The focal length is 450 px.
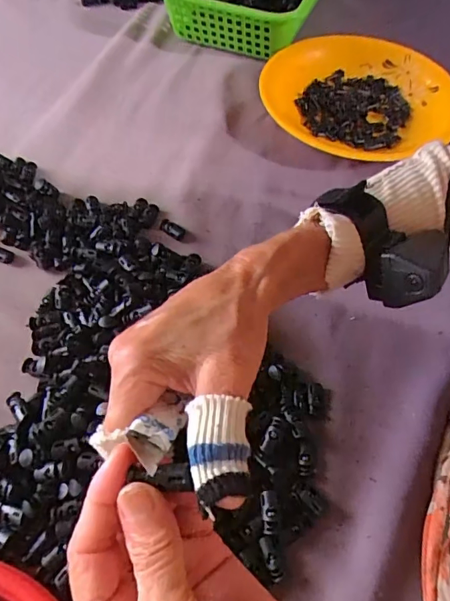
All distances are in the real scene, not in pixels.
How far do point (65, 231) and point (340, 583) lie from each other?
0.372 m

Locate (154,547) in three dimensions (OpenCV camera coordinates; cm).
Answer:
(-2.7, 9.4, 17.8)

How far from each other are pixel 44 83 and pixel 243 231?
0.354 meters

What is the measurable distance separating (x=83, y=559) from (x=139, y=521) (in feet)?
0.087

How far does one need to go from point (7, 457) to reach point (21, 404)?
4.0cm

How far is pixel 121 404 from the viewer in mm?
204

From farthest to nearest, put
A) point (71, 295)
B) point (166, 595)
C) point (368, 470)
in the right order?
point (71, 295) → point (368, 470) → point (166, 595)

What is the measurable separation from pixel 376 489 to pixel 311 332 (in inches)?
5.30

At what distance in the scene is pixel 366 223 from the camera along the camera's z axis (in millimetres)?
280

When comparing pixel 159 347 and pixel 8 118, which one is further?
pixel 8 118

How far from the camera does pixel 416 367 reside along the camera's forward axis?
387 mm

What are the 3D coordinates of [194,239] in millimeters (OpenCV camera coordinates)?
(-31, -63, 461)

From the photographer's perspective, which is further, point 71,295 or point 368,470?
point 71,295

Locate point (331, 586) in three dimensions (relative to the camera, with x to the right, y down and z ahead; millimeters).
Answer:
(71, 189, 306)

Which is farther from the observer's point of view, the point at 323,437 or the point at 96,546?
the point at 323,437

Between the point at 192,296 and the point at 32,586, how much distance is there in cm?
21.8

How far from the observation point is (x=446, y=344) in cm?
39.3

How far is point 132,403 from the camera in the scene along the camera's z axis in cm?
20.3

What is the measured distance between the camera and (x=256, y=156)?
52.3cm

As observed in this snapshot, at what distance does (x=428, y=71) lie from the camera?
22.61 inches

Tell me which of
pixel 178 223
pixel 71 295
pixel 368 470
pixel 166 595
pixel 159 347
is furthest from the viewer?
pixel 178 223

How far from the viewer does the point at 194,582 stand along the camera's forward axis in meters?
0.205

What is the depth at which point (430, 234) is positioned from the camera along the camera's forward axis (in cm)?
29.5
